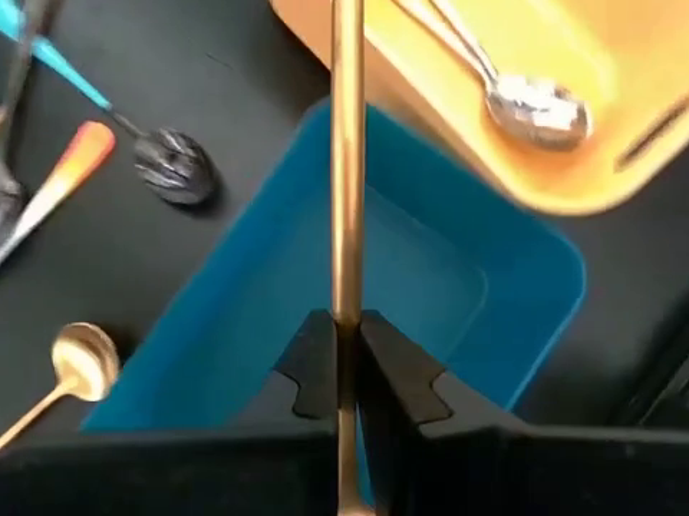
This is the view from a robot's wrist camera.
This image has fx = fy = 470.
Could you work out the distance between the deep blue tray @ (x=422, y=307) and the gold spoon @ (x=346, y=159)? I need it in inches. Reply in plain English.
That's roughly 6.5 in.
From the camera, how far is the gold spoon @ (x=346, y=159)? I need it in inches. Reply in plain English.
3.5 in from the camera.
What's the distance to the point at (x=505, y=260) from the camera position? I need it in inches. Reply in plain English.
9.1 in, roughly.
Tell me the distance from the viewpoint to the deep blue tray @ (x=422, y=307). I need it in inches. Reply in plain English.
9.7 in or so.
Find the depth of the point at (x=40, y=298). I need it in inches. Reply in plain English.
Maybe 9.0 in.
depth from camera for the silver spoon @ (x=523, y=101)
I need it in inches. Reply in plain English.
Approximately 9.6 in.
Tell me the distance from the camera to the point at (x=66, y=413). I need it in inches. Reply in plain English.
I'd say 8.8 in.
